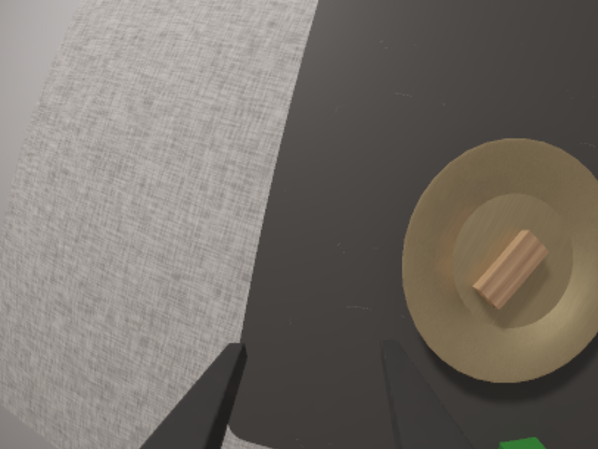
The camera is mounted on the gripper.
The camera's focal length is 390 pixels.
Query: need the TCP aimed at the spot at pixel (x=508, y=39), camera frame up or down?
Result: up
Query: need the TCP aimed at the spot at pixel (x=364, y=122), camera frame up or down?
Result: up
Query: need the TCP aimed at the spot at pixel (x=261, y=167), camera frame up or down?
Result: up
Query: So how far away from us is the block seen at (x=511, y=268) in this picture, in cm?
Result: 26.2cm
